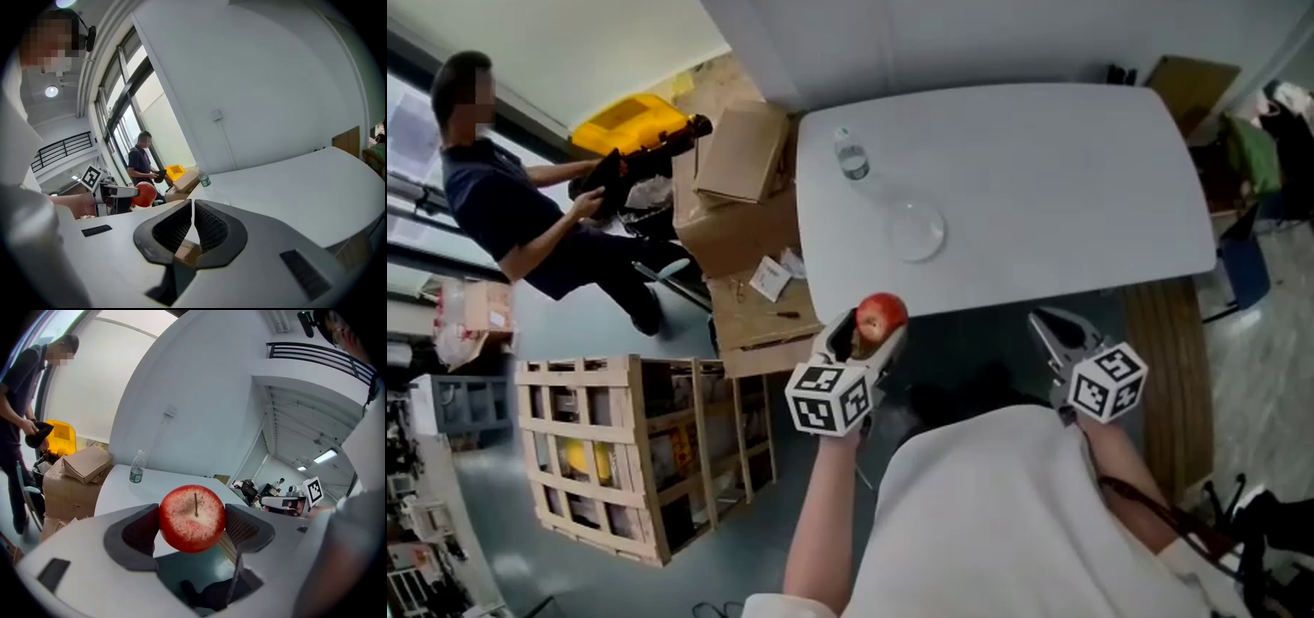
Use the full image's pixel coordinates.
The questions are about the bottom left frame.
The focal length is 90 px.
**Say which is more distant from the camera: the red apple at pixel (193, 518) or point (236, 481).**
Point (236, 481).

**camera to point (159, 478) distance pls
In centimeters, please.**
About 64.3cm.

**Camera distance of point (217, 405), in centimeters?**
About 84.3cm.

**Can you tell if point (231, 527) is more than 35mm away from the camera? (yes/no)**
Yes.

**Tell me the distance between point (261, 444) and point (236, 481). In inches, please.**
About 67.8in.

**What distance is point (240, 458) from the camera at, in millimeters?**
About 1814mm.

